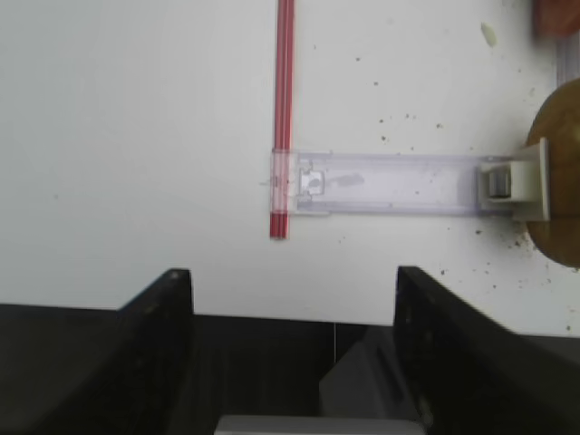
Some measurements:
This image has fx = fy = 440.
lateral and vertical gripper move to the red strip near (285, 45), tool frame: 0.1 in left / 2.2 in up
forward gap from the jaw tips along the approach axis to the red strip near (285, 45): 7.4 in
